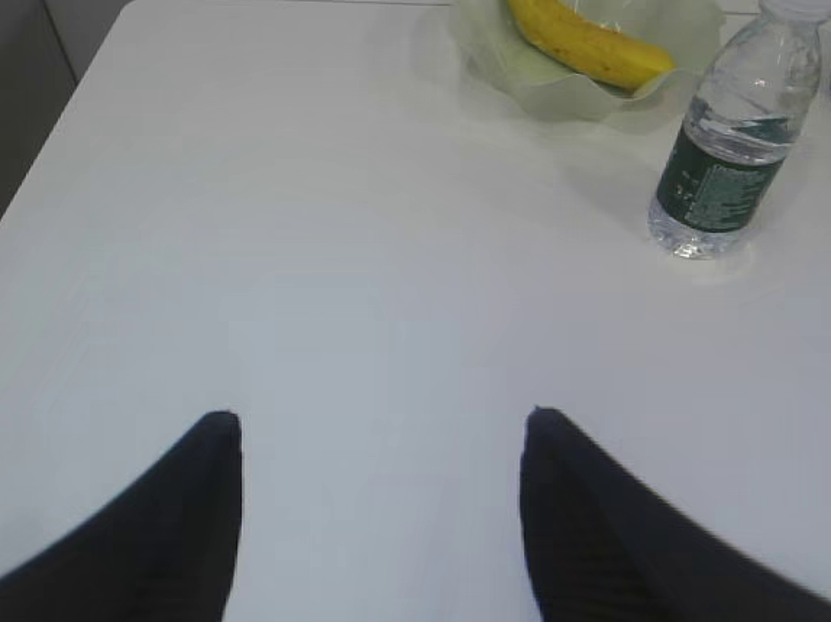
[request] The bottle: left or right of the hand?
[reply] Right, as far as I can tell.
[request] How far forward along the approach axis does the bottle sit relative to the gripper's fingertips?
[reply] Estimated 288 mm.
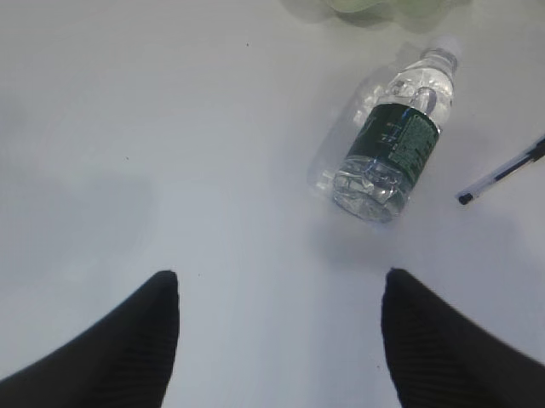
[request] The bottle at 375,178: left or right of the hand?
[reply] Right, as far as I can tell.
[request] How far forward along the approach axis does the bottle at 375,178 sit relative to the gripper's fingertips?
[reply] Estimated 195 mm.
